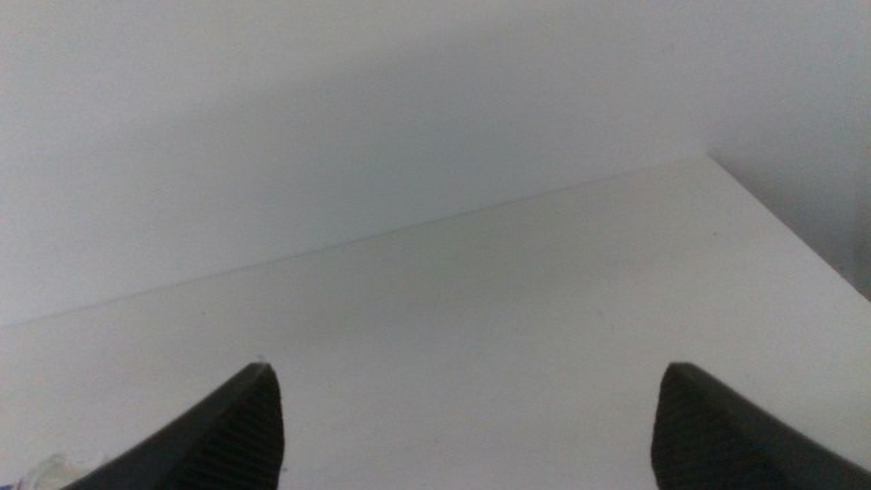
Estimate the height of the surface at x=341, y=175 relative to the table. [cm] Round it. 8
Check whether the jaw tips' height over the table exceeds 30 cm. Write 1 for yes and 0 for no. 0.
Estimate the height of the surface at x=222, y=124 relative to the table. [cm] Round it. 16
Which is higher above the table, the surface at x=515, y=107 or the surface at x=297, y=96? surface at x=297, y=96
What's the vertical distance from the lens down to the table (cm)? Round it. 28
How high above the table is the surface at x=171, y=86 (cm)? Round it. 21
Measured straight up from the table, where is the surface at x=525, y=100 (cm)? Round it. 10
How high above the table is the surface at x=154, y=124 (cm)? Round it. 18
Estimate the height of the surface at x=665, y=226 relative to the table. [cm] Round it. 0
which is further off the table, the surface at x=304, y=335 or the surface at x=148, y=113 surface at x=148, y=113
